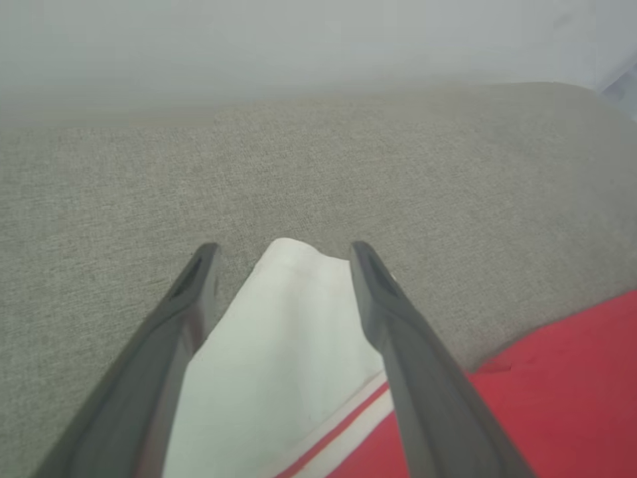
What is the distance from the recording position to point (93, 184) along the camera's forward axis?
0.190 metres

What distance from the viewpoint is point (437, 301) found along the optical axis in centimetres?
21.1

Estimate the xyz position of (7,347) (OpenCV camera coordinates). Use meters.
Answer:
(-0.141, 0.050, 0.136)

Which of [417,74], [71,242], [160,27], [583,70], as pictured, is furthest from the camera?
[583,70]

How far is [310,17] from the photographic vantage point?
1.209 ft

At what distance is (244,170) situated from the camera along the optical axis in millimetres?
224

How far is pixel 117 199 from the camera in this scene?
0.617ft

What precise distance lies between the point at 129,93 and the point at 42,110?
0.304ft

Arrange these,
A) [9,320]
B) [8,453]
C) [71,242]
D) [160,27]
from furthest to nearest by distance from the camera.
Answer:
1. [160,27]
2. [71,242]
3. [9,320]
4. [8,453]

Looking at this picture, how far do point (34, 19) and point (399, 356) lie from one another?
1.291 feet

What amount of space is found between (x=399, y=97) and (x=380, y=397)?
276mm

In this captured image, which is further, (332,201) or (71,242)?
(332,201)

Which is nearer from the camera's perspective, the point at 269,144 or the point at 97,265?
the point at 97,265

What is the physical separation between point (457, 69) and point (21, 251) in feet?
2.103

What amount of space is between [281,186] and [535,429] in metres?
0.209

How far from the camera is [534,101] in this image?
40.1cm

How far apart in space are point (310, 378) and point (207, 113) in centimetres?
20.6

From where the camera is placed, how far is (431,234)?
0.237m

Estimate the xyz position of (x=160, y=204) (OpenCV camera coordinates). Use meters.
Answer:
(-0.097, -0.021, 0.193)

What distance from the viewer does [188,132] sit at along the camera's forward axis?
0.233m

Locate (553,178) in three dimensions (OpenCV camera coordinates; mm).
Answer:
(224, -58, 319)

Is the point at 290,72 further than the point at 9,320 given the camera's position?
Yes

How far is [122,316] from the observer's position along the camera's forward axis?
6.14 inches
